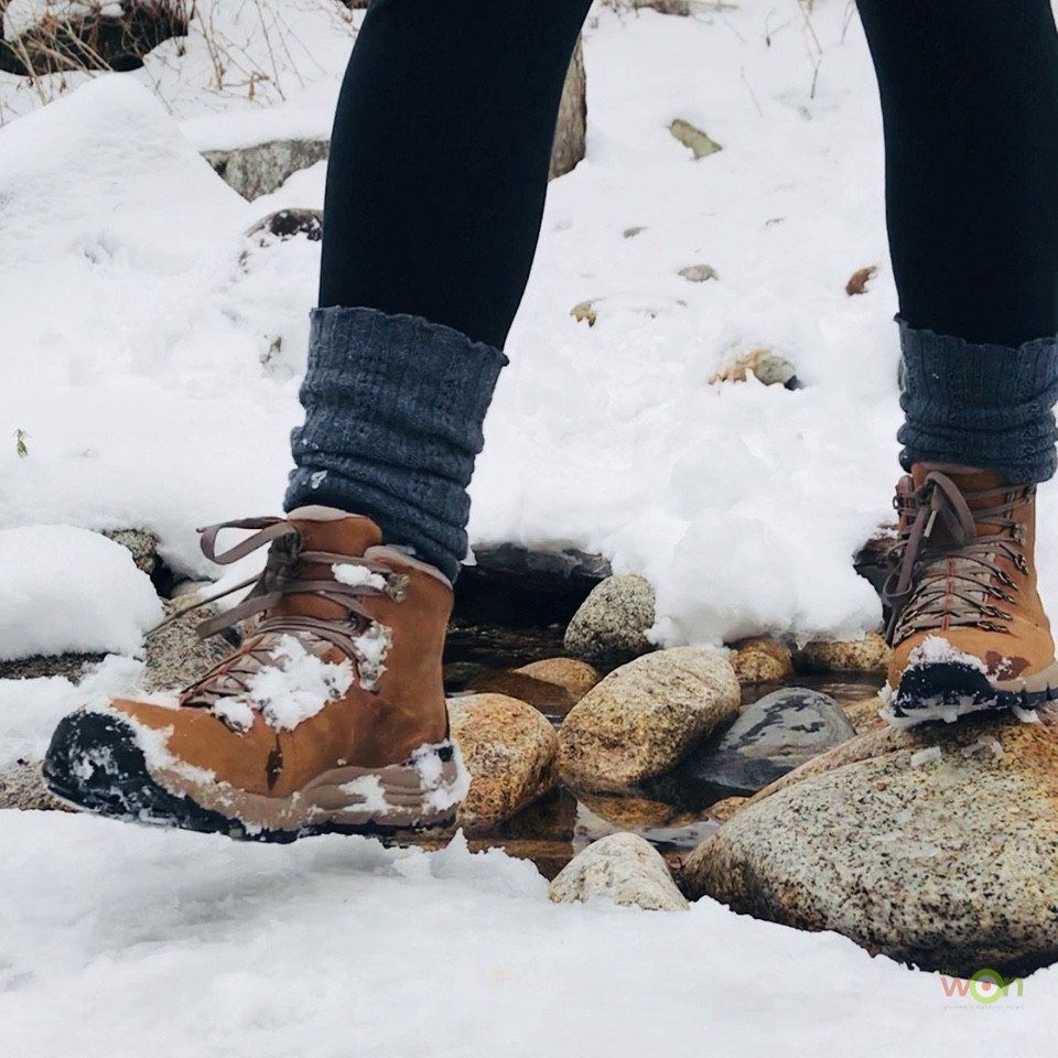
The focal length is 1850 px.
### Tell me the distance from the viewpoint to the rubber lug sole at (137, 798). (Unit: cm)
117

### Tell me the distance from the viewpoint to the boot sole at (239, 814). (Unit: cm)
120

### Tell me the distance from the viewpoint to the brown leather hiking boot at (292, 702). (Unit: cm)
126

